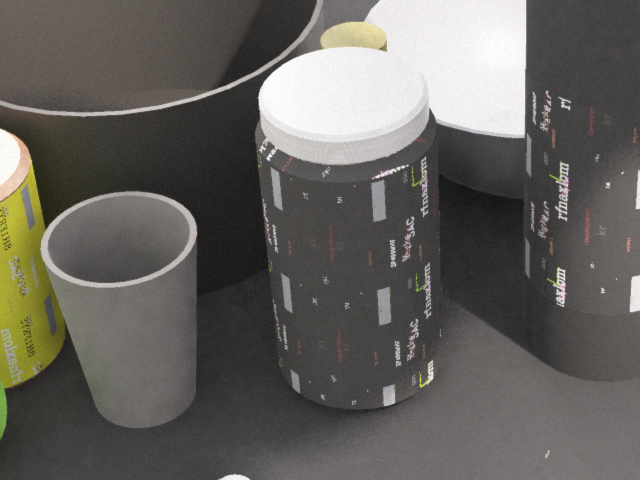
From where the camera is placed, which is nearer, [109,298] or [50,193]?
[109,298]

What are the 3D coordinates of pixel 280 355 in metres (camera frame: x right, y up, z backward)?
(-0.018, -0.053, -0.791)

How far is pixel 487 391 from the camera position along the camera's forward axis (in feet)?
2.588

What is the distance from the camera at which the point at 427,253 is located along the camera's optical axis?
2.439ft

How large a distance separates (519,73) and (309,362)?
280 mm

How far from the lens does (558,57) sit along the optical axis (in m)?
0.696

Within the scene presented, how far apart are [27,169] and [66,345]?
4.19 inches

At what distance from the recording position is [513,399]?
784 mm

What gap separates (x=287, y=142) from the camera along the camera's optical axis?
0.701 meters

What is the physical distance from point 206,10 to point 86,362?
274 mm

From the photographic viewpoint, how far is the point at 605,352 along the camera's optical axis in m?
0.778

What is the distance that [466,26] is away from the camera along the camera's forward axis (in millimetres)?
972

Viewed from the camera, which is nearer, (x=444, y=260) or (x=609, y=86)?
(x=609, y=86)

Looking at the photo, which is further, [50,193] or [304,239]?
[50,193]

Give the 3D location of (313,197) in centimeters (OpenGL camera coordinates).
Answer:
(-0.3, 1.7, -70.7)

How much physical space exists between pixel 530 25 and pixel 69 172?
233mm

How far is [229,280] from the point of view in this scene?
2.820 feet
